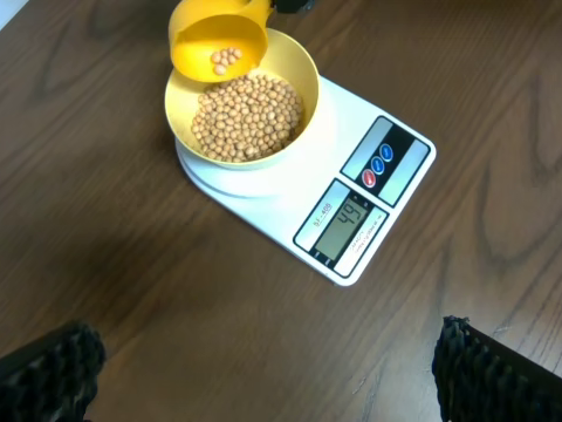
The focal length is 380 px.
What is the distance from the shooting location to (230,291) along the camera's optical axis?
0.322 m

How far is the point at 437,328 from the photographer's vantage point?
30.3cm

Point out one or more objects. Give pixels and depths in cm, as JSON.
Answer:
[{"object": "scoop", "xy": [218, 41], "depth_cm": 25.2}]

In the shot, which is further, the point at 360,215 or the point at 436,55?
the point at 436,55

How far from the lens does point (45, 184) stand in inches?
14.32

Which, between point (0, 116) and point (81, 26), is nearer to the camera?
point (0, 116)

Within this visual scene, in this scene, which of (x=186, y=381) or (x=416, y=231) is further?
(x=416, y=231)

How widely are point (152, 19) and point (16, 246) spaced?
277mm

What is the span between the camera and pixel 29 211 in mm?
356

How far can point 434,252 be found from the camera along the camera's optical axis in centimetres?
32.2

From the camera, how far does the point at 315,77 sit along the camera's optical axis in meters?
0.287

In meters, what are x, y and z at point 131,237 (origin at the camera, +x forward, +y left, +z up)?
(0.342, 0.136, -0.024)

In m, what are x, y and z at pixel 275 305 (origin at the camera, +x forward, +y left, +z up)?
(0.316, 0.005, -0.078)

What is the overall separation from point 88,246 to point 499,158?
0.380 meters

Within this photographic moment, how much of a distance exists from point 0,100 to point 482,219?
1.629ft

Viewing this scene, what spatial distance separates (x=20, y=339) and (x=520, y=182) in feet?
1.498

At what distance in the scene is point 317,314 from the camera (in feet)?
1.023

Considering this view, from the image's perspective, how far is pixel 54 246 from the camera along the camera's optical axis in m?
0.343
